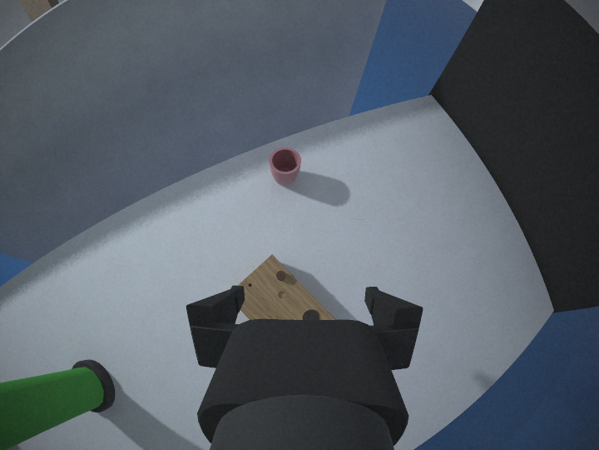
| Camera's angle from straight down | 19 degrees |
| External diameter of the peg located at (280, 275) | 1.2cm |
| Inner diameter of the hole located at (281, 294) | 0.9cm |
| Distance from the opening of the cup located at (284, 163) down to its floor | 4.4cm |
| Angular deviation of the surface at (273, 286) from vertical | 90 degrees |
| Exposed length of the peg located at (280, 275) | 0.9cm |
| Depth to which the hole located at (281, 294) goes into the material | 0.3cm |
